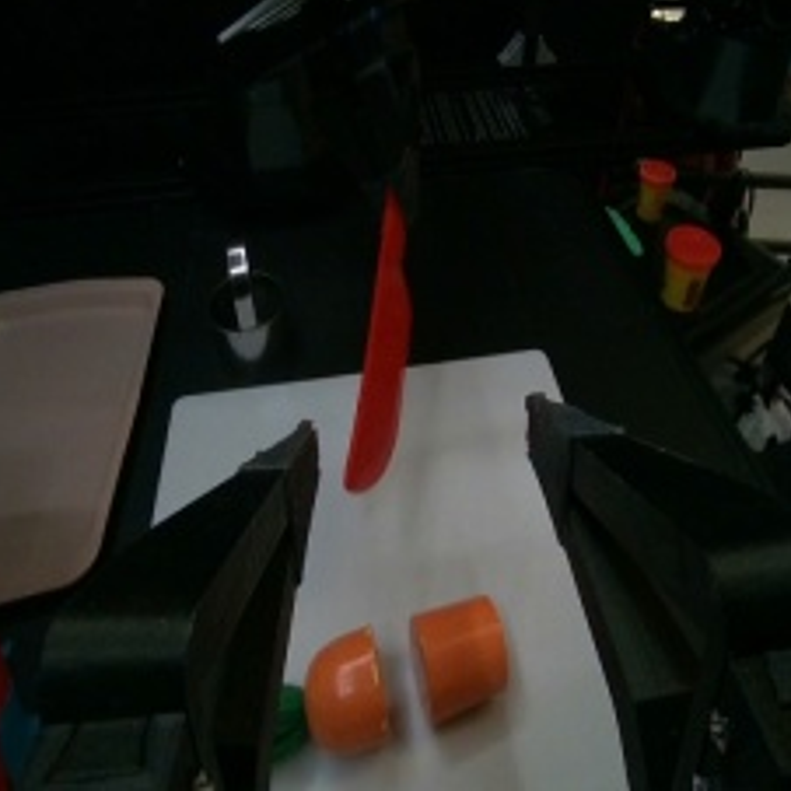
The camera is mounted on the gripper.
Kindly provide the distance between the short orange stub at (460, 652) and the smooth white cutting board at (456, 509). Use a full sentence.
The 3D distance between the short orange stub at (460, 652) and the smooth white cutting board at (456, 509) comes to 9.2 centimeters.
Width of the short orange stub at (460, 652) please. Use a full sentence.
The width across the short orange stub at (460, 652) works out to 3.8 centimeters.
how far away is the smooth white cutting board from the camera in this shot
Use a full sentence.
The smooth white cutting board has a depth from the camera of 33.2 centimeters.
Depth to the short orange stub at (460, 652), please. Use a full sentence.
From the viewpoint of this photo, the short orange stub at (460, 652) is 24.5 centimeters away.
